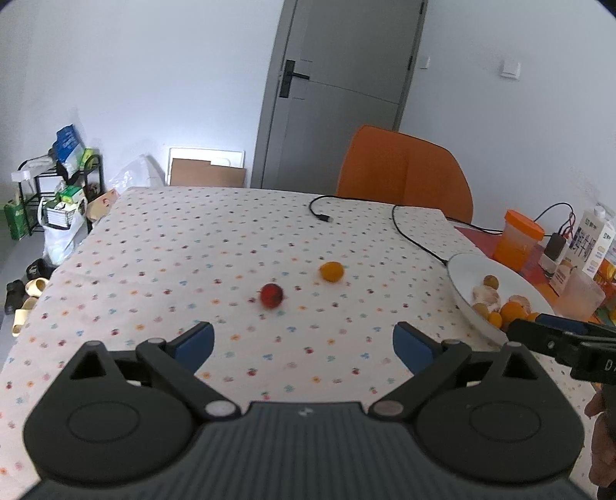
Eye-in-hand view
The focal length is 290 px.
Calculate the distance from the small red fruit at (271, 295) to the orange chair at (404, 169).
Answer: Roughly 703 millimetres.
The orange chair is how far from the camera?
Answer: Roughly 816 millimetres.
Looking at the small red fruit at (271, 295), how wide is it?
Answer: Roughly 25 millimetres.
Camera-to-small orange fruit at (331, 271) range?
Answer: Roughly 338 millimetres.
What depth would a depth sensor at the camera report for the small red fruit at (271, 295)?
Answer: Roughly 277 millimetres.
